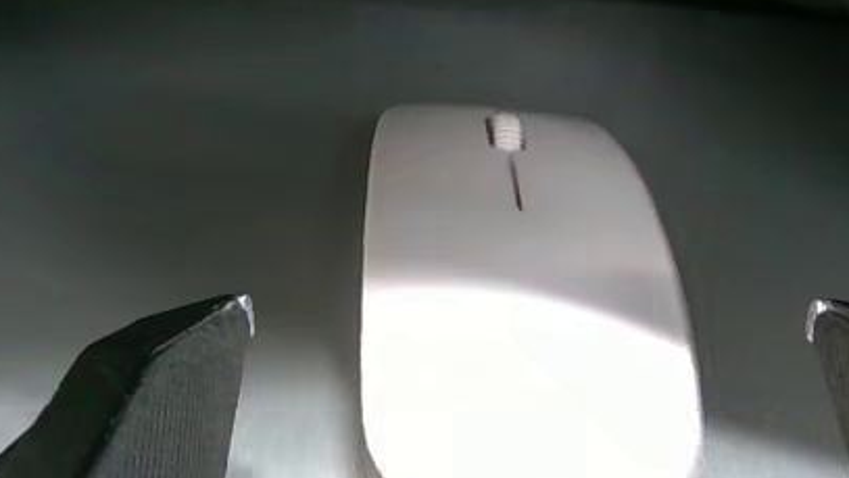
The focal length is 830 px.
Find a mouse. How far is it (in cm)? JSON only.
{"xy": [526, 320], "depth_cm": 13.5}
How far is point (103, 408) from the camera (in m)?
0.07
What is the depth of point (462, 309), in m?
0.14
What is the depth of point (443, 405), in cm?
12.2
